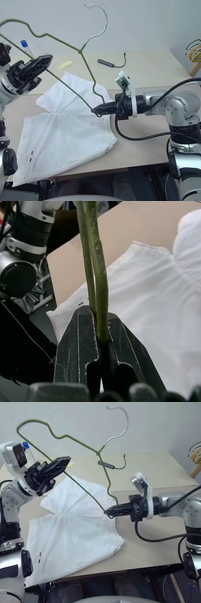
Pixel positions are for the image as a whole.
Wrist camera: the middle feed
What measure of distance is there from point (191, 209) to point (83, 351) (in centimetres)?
46.6

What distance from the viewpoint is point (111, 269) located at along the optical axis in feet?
1.37

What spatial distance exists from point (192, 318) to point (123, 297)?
0.402 feet

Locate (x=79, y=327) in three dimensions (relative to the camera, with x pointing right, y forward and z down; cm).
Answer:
(-0.8, 6.9, 1.0)

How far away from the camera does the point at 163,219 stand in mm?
447

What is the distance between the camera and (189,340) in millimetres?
241

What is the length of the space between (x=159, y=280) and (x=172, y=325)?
0.09 meters

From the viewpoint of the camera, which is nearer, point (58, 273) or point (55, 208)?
point (55, 208)

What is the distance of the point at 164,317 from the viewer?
0.28 meters

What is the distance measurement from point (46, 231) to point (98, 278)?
0.26 metres

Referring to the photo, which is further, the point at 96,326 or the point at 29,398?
the point at 96,326

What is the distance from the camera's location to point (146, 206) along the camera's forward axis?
53.1 centimetres

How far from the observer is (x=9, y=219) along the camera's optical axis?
266 mm

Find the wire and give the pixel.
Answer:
[94,247]

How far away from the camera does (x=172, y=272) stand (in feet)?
1.06

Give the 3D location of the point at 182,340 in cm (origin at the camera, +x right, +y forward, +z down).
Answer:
(10.4, 24.6, 4.9)

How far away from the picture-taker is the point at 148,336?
27.3 centimetres

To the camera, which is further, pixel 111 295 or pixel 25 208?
pixel 111 295
